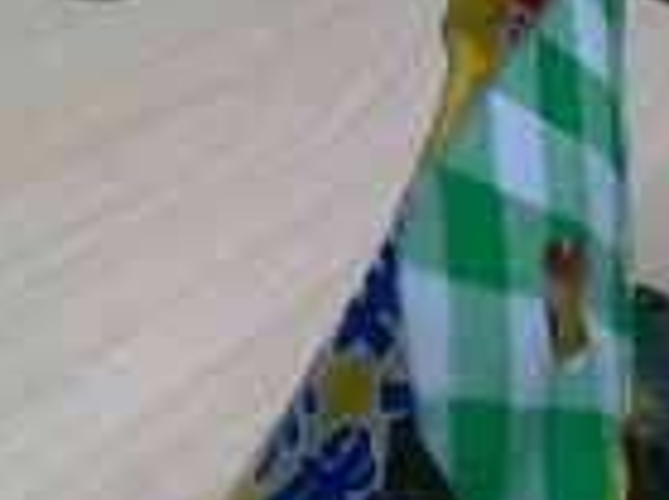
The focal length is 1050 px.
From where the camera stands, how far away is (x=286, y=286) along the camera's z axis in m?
0.368

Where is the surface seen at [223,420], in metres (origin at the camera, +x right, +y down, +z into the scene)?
(-0.032, 0.051, 0.314)

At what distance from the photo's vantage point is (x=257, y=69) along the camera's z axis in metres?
0.491

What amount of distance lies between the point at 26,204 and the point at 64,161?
1.23 inches

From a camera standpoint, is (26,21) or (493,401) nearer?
(493,401)

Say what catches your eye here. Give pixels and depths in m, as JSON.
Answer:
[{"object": "pouch", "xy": [507, 319], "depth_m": 0.066}]

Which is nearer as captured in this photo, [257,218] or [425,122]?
[257,218]

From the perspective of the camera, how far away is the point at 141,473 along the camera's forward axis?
295 mm

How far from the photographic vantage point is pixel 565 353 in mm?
70

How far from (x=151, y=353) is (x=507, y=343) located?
0.277 meters

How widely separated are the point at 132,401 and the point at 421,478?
0.239 meters

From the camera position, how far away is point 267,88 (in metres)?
0.479

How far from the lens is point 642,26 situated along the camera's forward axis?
0.586m

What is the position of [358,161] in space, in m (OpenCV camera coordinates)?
(0.011, -0.037, 0.439)

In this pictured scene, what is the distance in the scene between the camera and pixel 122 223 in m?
0.387

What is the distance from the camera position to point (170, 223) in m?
0.390

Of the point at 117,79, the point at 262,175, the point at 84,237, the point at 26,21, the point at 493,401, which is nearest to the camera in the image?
the point at 493,401

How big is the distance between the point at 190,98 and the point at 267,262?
0.383ft
